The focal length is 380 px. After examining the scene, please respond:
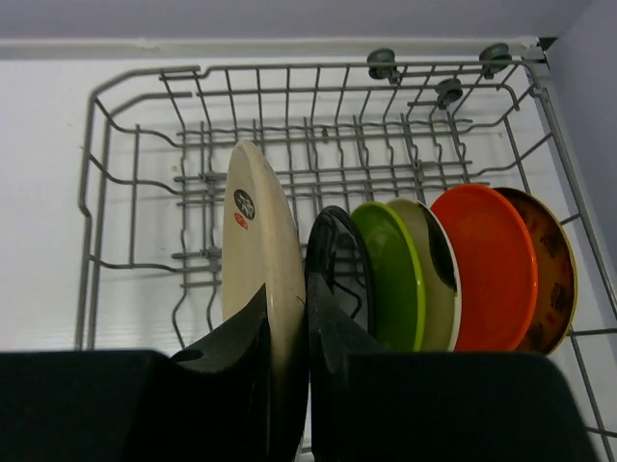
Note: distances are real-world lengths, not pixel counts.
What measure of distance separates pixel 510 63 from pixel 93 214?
451 mm

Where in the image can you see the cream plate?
(253, 232)

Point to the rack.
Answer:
(136,72)

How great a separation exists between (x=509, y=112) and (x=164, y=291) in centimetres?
43.7

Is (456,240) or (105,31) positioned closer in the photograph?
(456,240)

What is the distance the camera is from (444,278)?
0.249 m

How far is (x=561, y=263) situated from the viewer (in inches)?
10.30

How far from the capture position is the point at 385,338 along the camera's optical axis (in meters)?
0.262

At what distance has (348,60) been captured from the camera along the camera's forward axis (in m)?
0.486

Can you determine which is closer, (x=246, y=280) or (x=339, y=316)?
(x=339, y=316)

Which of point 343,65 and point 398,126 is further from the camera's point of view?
point 398,126

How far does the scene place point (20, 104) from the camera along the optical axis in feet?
1.366

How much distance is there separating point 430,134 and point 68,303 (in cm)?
42.4

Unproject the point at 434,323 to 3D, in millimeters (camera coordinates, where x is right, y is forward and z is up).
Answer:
(81, 249, -59)

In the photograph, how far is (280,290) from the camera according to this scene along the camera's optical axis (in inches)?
4.13

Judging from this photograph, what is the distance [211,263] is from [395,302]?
19.7 centimetres

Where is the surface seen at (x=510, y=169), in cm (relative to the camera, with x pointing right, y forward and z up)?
(23.8, 44.9, 7.6)

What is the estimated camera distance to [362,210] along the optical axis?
310 millimetres

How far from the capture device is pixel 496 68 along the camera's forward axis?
39.4 centimetres

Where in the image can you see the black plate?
(337, 270)
